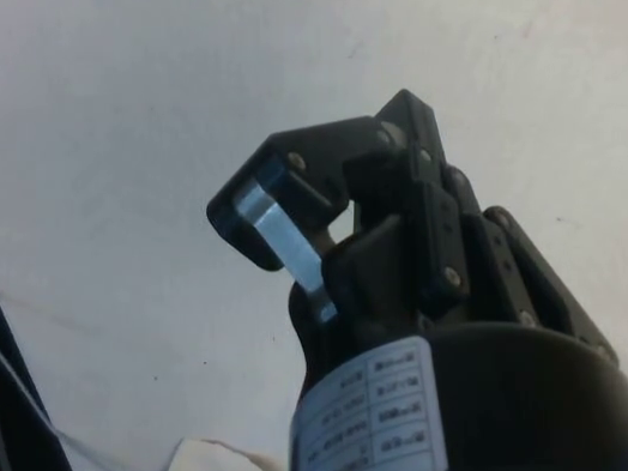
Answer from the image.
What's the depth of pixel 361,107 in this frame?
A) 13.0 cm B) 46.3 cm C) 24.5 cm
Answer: B
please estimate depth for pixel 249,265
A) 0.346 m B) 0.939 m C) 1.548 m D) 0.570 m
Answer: D
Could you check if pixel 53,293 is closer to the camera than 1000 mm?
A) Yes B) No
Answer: A
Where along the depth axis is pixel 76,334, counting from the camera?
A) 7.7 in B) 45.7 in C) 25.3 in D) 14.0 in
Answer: C
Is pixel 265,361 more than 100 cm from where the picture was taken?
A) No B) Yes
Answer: A
